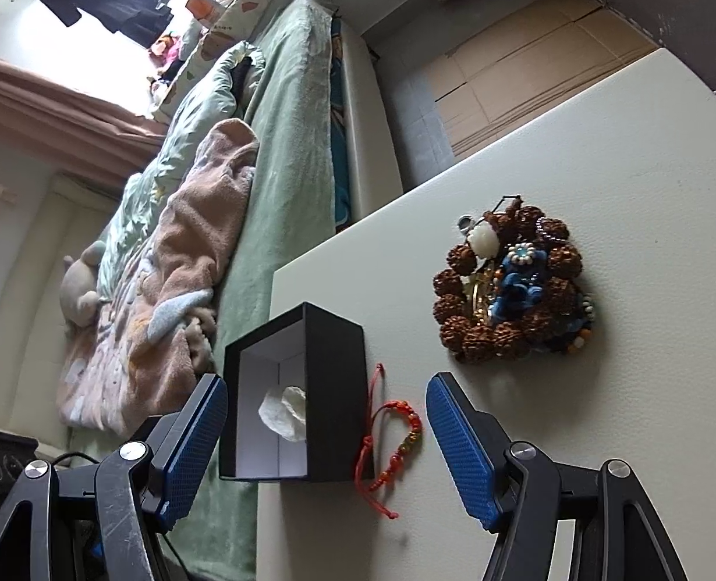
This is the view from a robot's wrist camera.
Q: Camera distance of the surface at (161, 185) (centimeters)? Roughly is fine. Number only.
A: 84
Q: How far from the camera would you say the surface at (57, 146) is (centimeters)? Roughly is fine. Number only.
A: 144
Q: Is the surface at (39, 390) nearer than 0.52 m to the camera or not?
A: No.
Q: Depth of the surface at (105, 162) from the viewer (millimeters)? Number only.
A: 1688
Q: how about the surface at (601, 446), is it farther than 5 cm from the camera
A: Yes.
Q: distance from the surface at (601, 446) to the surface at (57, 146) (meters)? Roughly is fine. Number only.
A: 2.48
